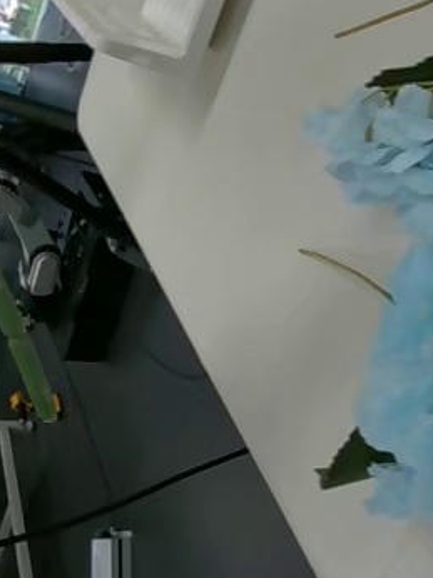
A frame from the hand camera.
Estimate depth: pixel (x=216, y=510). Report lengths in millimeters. About 2036 mm from the camera.
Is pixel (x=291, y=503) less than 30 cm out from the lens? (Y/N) N
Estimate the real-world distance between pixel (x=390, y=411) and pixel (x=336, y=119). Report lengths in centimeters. approx 17.6 cm
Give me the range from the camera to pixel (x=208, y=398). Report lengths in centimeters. About 217.4 cm.
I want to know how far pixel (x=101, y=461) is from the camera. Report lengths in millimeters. Looks like 2878 mm.
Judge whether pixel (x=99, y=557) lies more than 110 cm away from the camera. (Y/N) Y
